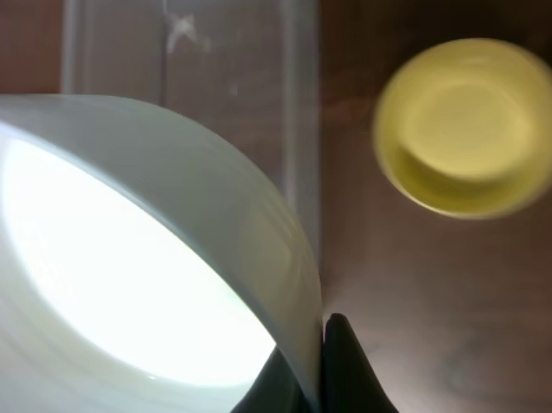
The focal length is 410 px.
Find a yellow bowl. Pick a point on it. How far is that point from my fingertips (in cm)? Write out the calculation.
Where the fingertips would meet: pixel (313, 348), depth: about 9.5 cm
Yellow bowl: pixel (474, 128), depth: about 31.0 cm
Ahead = object depth - fingertip depth = 31.0 - 9.5 = 21.5 cm
Right of the fingertips: about 12.1 cm
Down from the fingertips: about -8.8 cm
Total distance = sqrt(ahead^2 + right^2 + down^2) = sqrt(21.5^2 + 12.1^2 + (-8.8)^2) = 26.2 cm
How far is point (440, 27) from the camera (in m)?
0.326
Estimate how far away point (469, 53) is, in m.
0.282
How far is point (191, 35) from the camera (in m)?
0.398
